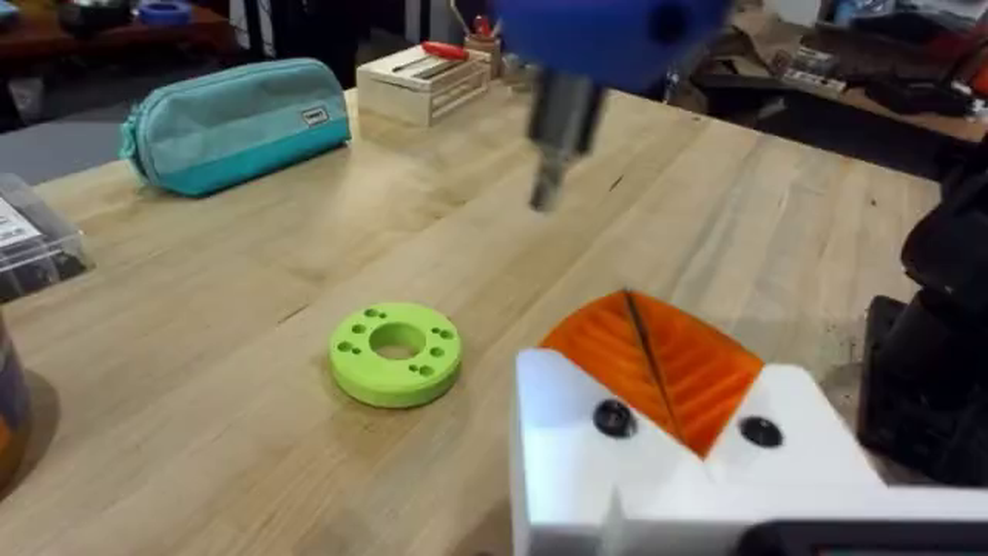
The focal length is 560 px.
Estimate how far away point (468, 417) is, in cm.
35.4
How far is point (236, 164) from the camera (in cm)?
54.1
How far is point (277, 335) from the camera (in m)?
0.394
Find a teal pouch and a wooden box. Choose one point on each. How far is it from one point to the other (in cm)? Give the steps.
Teal pouch: at (232, 125), depth ≈ 53.3 cm
Wooden box: at (425, 81), depth ≈ 68.3 cm
Offset in the image plane ≈ 19.2 cm
Depth offset = 68.3 - 53.3 = 15.0 cm
Straight-line distance = √(offset in the image plane² + depth offset²) = √(19.2² + 15.0²) = 24.4 cm
